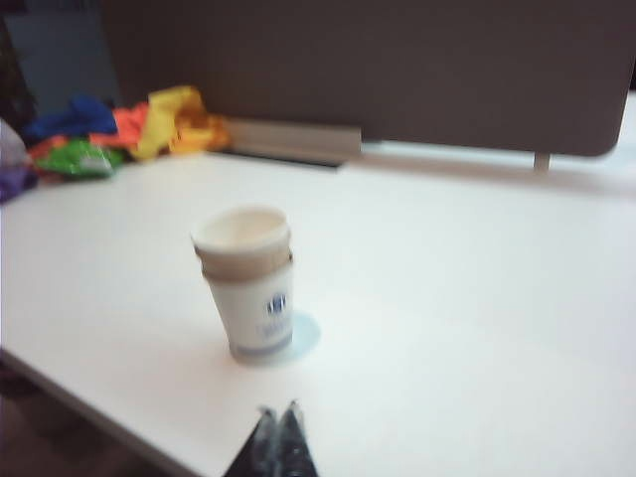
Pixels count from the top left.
point 338,296 vs point 186,456 depth delta: 15.8 centimetres
deeper of point 137,89 and point 409,257: point 137,89
nearer item, point 568,422 vs point 564,343: point 568,422
point 548,250 distance from viewpoint: 51.3 centimetres
point 338,296 distance from point 548,250: 24.8 centimetres
